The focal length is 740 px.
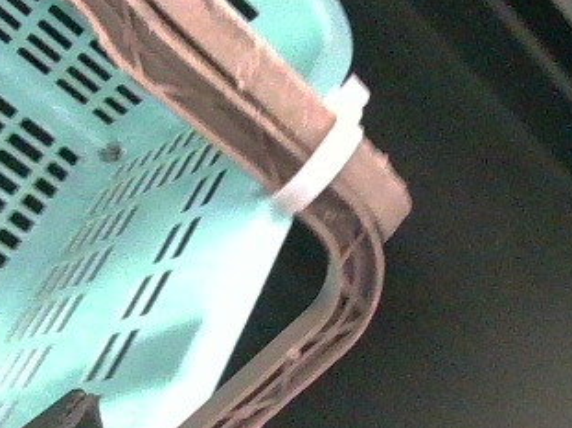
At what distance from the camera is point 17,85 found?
0.462m

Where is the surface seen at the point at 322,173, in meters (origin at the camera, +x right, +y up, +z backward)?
(0.009, 0.010, -0.181)

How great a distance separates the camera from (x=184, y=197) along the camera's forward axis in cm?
36.2

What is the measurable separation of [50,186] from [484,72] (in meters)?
0.532

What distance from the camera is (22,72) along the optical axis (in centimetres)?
46.2

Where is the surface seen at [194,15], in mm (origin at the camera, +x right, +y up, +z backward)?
(-20, 44, -167)

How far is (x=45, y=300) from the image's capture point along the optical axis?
40.3 centimetres

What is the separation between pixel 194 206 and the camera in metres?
0.345

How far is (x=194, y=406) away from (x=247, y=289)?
0.166 ft

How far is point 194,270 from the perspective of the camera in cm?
29.8

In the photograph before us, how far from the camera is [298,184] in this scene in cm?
18.1

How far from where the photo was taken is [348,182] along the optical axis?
188 mm

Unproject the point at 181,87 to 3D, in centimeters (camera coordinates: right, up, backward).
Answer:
(-2.4, 2.9, -17.3)

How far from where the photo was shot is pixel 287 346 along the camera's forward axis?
0.657 ft

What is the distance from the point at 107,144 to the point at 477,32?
18.17 inches
